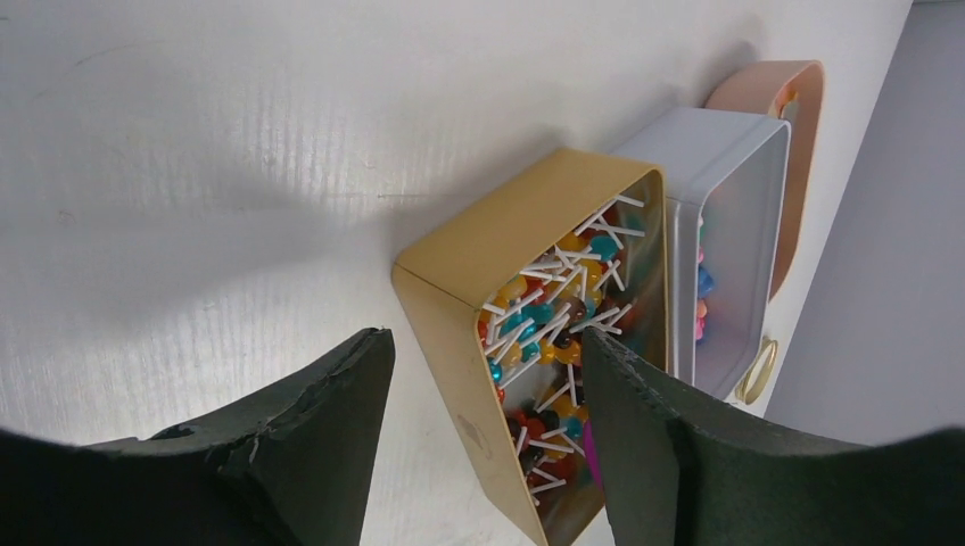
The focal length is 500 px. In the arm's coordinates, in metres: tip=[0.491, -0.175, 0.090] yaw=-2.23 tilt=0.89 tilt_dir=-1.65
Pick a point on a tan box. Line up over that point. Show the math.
Tan box: pixel (453, 267)
Spot straight below the gripper: (371, 278)
Error right in the picture ≈ 0.014 m
Error up in the picture ≈ 0.010 m
Picture right, in the arm's axes = (cos(yaw), sin(yaw)) = (cos(-2.23), sin(-2.23)) = (-0.612, -0.790)
Picture up, in the arm's axes = (-sin(yaw), cos(yaw)) = (0.790, -0.612)
Move = error right × picture right + error up × picture up = 0.014 × (-0.612, -0.790) + 0.010 × (0.790, -0.612) = (-0.001, -0.017) m
New position = tip + move = (0.491, -0.175) + (-0.001, -0.017) = (0.490, -0.192) m
Distance to move = √((-0.001)² + (-0.017)²) = 0.017 m
Lined up to begin with (within 0.02 m)? 0.017 < 0.02, so yes
